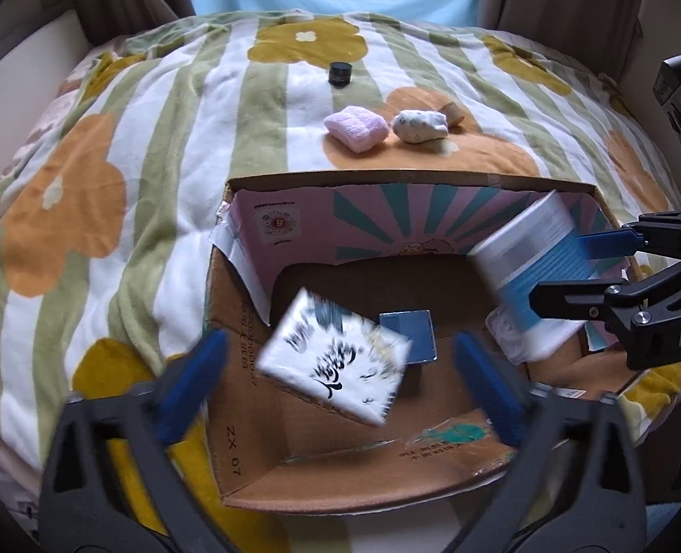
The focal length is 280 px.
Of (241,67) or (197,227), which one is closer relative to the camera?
(197,227)

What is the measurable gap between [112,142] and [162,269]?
24.6 cm

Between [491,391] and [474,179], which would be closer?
[491,391]

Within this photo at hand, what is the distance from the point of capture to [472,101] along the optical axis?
37.9 centimetres

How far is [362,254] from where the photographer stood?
0.789ft

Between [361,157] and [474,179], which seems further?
[361,157]

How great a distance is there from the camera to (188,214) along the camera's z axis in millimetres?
271

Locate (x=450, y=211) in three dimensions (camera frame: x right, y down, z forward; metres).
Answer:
(0.083, -0.049, 0.198)

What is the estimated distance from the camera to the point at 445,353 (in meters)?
0.21

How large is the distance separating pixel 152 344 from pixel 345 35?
2.055ft

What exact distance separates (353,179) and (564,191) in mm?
187

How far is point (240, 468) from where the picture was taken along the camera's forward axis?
0.11 meters

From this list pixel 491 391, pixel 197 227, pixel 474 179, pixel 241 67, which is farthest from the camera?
pixel 241 67

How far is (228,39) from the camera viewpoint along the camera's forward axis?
1.355 ft

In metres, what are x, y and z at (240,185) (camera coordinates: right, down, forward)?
(-0.061, -0.055, 0.157)

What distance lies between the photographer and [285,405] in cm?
19.6

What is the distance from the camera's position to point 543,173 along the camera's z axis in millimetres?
314

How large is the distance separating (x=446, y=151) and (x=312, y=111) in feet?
0.66

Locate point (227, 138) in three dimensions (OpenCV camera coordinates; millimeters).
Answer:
(-152, -184, 324)

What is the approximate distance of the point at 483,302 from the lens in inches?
9.07

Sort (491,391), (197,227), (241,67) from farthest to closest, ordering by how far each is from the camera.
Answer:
(241,67) > (197,227) > (491,391)

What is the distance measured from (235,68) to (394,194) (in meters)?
0.43

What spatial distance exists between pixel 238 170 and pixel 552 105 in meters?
0.65
